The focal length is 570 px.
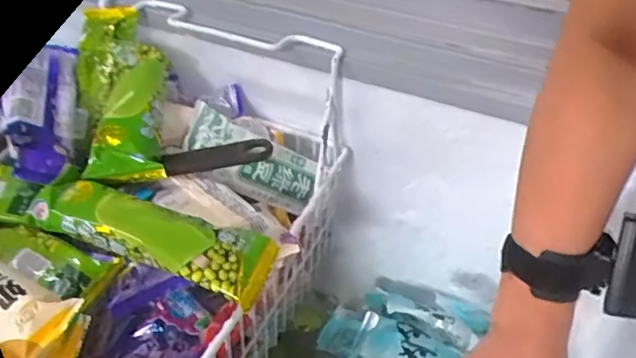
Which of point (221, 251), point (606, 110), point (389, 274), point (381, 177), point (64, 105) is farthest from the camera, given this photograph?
point (389, 274)

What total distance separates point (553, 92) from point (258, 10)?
11.86 inches

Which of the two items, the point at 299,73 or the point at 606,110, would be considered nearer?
the point at 606,110

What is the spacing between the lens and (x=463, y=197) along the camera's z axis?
58.2cm

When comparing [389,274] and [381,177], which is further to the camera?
[389,274]

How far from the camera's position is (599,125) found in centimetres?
35.5

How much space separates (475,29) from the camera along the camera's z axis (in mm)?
495

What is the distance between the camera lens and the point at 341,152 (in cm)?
58.9

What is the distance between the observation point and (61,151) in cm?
49.0

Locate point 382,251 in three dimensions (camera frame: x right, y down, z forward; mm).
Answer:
(75, 85, 664)

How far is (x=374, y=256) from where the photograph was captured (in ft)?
2.212

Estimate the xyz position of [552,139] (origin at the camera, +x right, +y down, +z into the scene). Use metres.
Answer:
(0.154, -0.026, 0.372)

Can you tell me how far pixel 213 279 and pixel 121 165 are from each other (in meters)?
0.139

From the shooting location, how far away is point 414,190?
1.939 ft

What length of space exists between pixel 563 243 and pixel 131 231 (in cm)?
30.1

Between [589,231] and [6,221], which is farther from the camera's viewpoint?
[6,221]

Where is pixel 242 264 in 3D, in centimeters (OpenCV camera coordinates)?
(-5.6, 6.3, 41.8)

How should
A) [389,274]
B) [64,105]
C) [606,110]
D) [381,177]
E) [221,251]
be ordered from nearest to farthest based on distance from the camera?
[606,110] → [221,251] → [64,105] → [381,177] → [389,274]

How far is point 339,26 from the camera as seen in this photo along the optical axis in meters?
0.539

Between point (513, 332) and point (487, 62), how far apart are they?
230 millimetres

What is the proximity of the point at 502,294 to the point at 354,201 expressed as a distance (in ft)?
0.820

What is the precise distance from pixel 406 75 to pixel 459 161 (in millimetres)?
103

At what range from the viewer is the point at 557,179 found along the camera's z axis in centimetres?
37.6
